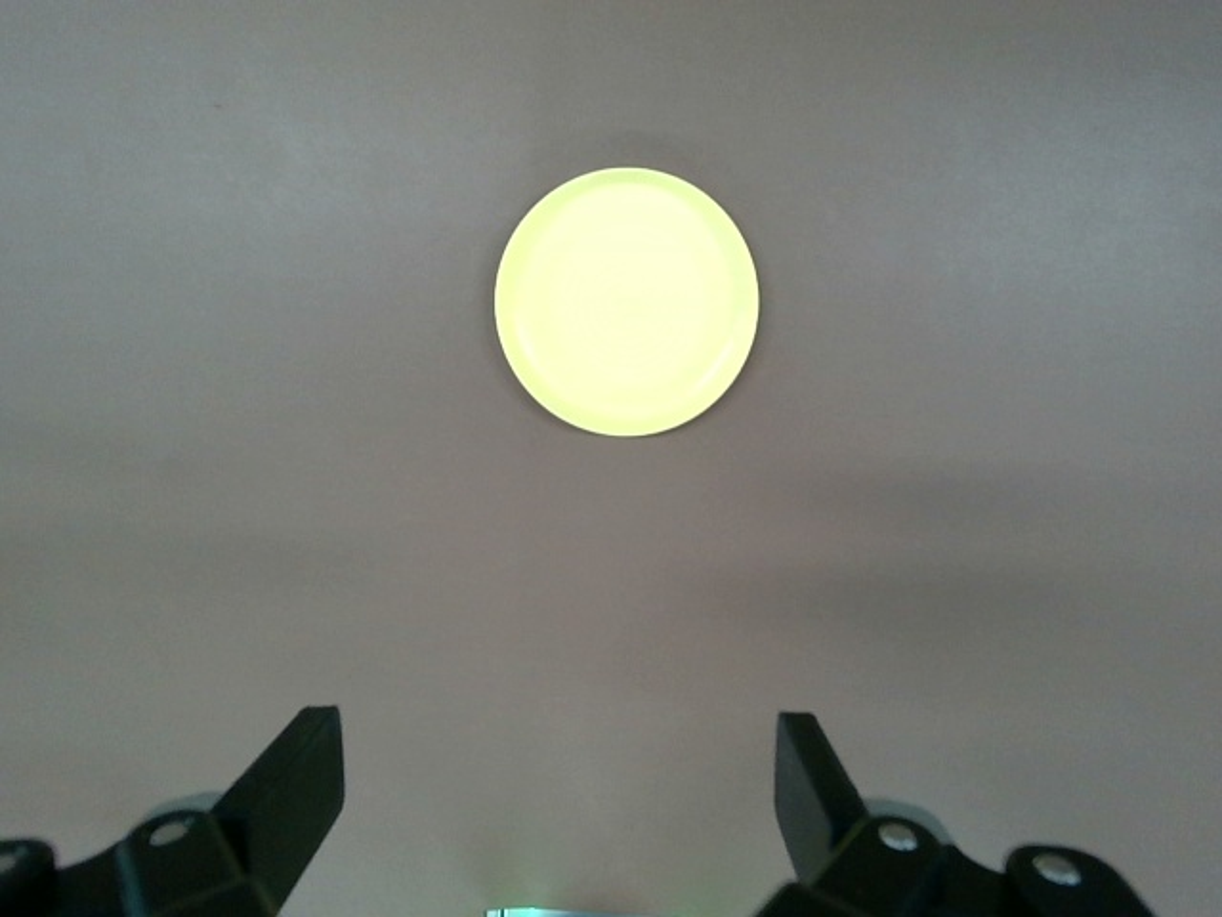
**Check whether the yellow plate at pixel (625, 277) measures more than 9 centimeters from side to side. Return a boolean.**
true

